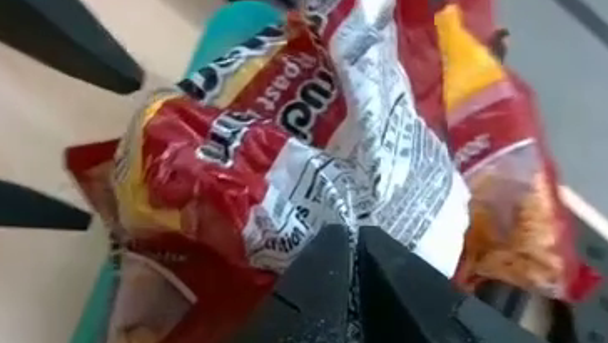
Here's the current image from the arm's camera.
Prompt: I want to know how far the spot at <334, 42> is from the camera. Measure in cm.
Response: The spot at <334, 42> sits about 12.1 cm away.

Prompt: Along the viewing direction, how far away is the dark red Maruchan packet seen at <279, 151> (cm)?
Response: Estimated at 11.4 cm.

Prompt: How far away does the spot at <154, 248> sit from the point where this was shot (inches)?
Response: Roughly 4.8 in.

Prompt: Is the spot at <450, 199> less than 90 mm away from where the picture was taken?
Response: no

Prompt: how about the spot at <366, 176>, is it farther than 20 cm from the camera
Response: no

